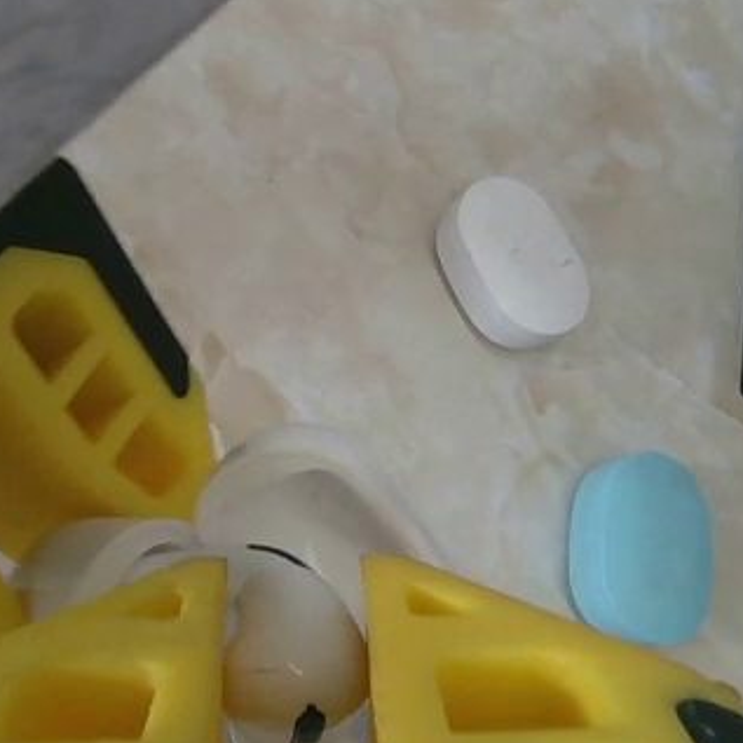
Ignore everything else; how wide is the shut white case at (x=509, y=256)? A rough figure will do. Approximately 0.05 metres.
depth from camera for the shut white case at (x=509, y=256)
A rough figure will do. Estimated at 0.31 metres.
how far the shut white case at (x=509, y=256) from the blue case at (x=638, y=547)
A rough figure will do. Approximately 0.10 metres.
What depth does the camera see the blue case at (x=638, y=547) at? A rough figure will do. Looks like 0.28 metres.
